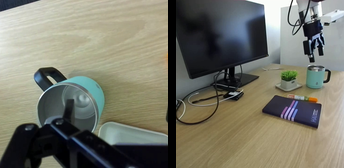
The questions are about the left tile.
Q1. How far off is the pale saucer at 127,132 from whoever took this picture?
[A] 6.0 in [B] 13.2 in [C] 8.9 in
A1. [B]

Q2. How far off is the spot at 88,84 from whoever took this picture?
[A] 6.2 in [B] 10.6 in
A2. [B]

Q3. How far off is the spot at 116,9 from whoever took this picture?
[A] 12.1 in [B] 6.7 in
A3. [A]

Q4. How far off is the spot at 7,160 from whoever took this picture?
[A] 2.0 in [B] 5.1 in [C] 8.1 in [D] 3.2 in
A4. [D]

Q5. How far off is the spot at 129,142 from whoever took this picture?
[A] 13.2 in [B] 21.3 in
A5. [A]

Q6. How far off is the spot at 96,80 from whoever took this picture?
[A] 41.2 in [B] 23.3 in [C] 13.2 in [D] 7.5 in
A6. [C]

